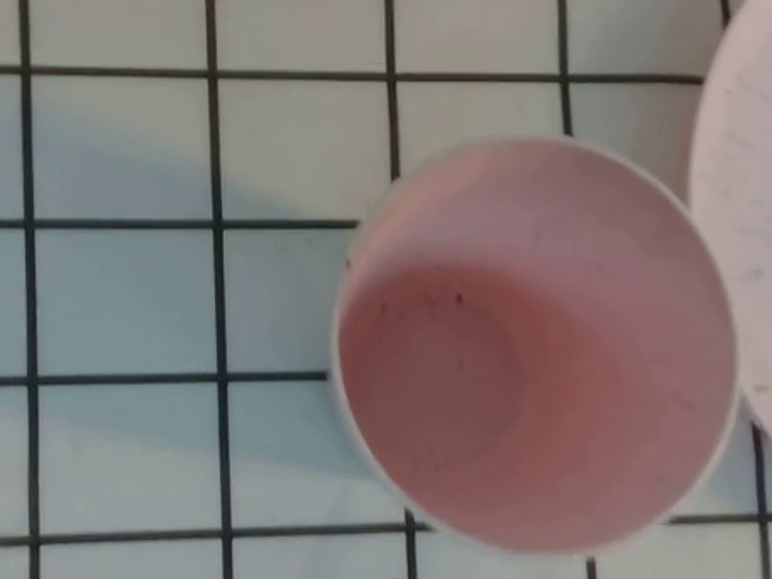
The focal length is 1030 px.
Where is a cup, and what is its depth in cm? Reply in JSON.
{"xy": [537, 347], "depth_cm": 27.3}
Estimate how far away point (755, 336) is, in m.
0.289
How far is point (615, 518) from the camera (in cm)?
20.1
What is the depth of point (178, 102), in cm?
28.3
